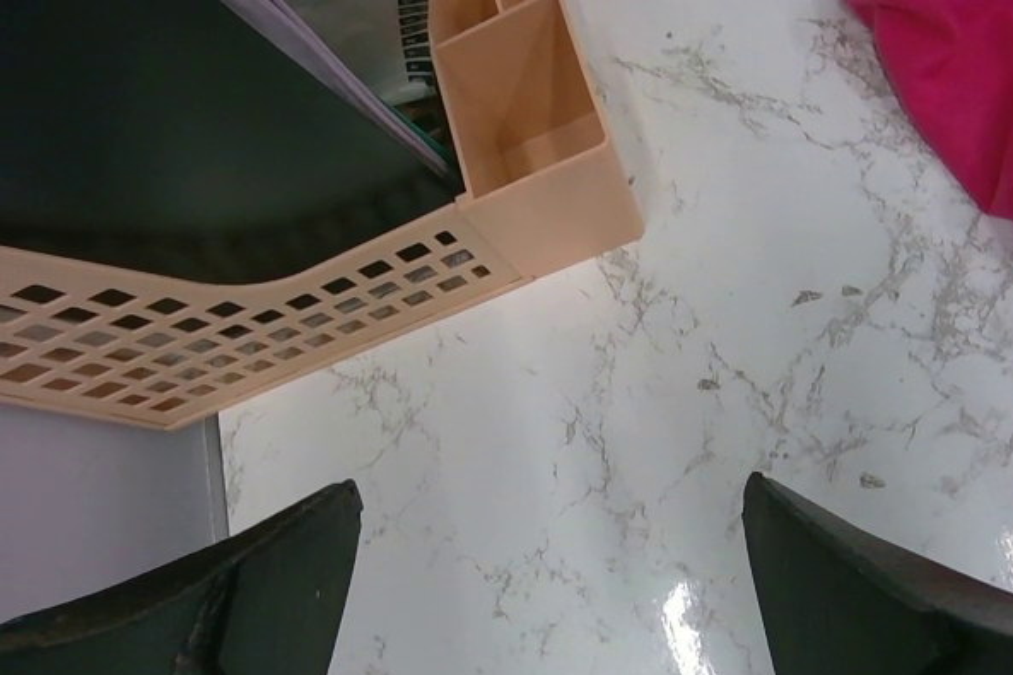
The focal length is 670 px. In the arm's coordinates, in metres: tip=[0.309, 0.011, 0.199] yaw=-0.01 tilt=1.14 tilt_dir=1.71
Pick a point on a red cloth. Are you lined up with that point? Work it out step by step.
Red cloth: at (993, 76)
Where the gripper would land if lowered straight down: (675, 535)
Gap right in the picture ≈ 0.158 m
Gap up in the picture ≈ 0.201 m
Picture right, in the arm's axes = (cos(yaw), sin(yaw)) = (cos(-0.01), sin(-0.01)) = (1.000, -0.010)
Picture up, in the arm's axes = (-sin(yaw), cos(yaw)) = (0.010, 1.000)
Move = gap right × picture right + gap up × picture up = 0.158 × (1.000, -0.010) + 0.201 × (0.010, 1.000) = (0.160, 0.199) m
Goal = tip + move = (0.309, 0.011) + (0.160, 0.199) = (0.469, 0.210) m
Length of the move = √(0.160² + 0.199²) = 0.255 m
Lined up (within 0.02 m)? 0.255 ≥ 0.02, so no
